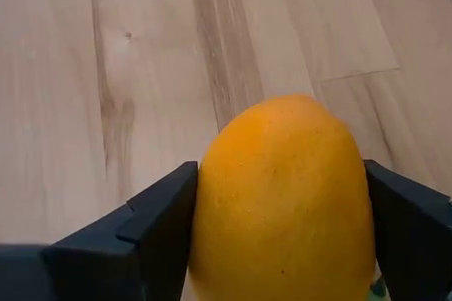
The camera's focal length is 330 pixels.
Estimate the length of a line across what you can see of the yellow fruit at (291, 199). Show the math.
Physical span ~ 4.6 cm
Endpoints: (197, 199), (368, 199)
Span in pixels = 368 - 197 = 171 px
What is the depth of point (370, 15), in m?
0.167
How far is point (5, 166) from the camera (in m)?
0.124
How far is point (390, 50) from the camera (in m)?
0.161
